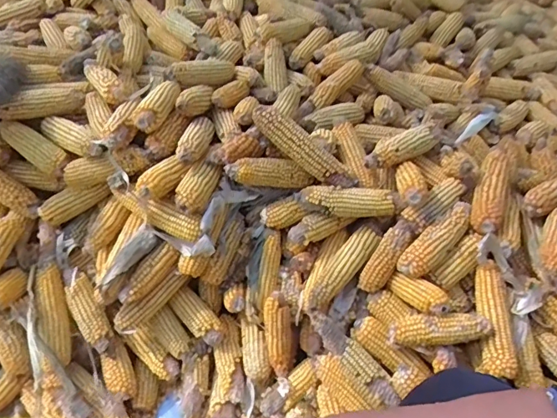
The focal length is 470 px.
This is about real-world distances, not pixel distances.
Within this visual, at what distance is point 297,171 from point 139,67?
0.422m

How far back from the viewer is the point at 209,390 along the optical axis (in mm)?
846

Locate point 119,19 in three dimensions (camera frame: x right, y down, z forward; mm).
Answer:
(-354, -422, 1055)

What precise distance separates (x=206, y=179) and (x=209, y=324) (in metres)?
0.255

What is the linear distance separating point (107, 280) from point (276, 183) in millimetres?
320

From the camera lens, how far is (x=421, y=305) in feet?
2.352

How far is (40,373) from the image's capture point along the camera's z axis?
30.07 inches

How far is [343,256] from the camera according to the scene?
0.793 m

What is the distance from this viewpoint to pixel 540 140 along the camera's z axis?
3.261ft

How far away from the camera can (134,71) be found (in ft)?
3.082

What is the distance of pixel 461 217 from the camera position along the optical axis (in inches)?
29.39

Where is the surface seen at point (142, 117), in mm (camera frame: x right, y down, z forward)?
(-223, -150, 773)

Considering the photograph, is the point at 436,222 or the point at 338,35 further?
the point at 338,35

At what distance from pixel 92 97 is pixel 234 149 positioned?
0.290 m

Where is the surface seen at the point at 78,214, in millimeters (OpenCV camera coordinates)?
(-366, 10, 868)

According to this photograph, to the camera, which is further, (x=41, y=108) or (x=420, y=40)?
(x=420, y=40)

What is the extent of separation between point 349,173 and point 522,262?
0.320 metres

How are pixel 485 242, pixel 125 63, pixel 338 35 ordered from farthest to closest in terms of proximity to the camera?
1. pixel 338 35
2. pixel 125 63
3. pixel 485 242

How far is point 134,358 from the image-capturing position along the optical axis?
2.801 ft

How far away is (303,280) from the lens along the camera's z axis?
850 mm

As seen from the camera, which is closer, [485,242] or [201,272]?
[485,242]

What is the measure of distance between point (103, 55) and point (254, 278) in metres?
0.491

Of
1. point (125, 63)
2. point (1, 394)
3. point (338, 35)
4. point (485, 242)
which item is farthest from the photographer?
point (338, 35)
